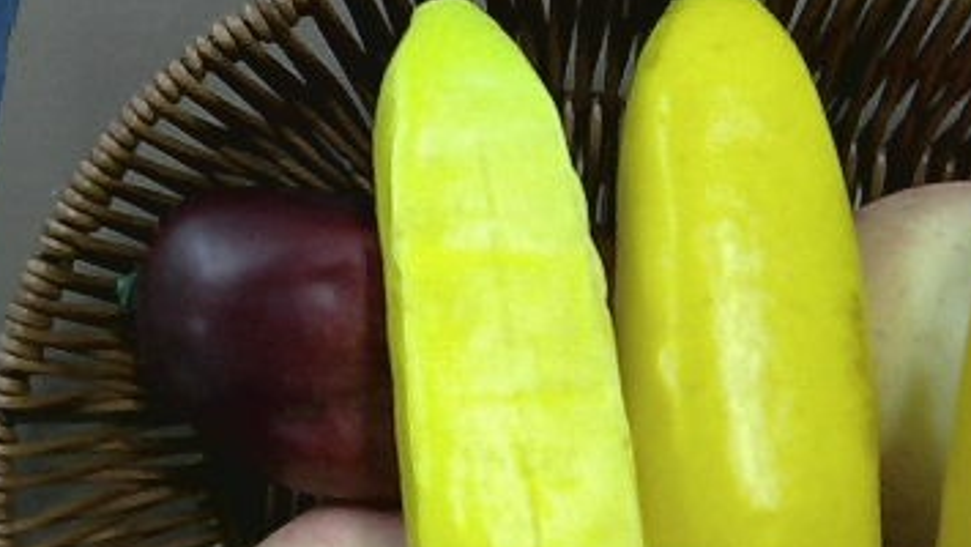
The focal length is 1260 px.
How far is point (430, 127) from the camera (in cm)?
19.7
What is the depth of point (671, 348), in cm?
19.6
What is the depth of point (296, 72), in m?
0.262
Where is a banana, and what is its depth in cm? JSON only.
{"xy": [523, 518], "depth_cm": 17.4}
